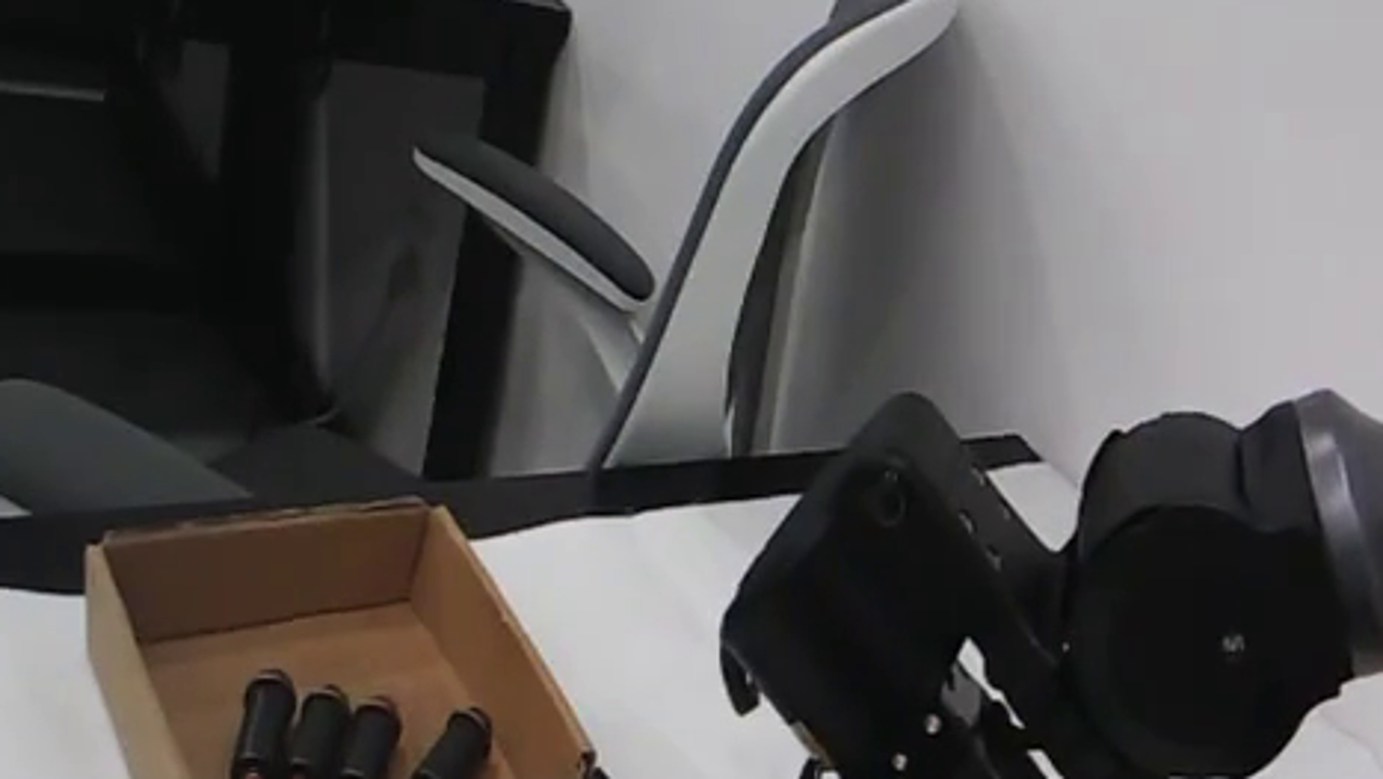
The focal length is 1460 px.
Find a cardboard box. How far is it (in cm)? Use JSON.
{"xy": [356, 599], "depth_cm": 57.5}
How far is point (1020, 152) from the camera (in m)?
0.82
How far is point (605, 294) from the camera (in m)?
1.09
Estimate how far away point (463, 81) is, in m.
1.34
